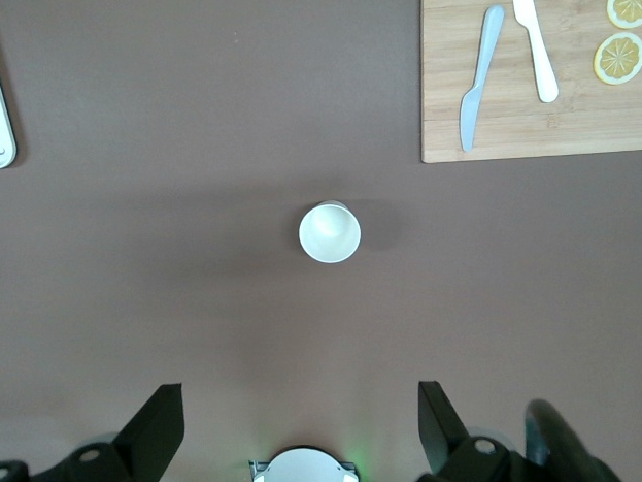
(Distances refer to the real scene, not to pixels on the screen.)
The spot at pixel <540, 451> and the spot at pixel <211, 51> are 0.556 m apart.
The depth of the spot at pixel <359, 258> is 0.591 m.
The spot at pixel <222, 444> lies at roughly 0.698 m from the camera.
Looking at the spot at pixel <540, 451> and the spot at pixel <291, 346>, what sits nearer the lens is the spot at pixel <540, 451>.
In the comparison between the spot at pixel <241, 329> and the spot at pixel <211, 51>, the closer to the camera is the spot at pixel <211, 51>.
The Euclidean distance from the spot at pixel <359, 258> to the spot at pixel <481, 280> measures 0.186 m.
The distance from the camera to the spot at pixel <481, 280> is 0.590 m.
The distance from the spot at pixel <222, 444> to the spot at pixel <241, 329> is 0.232 m.
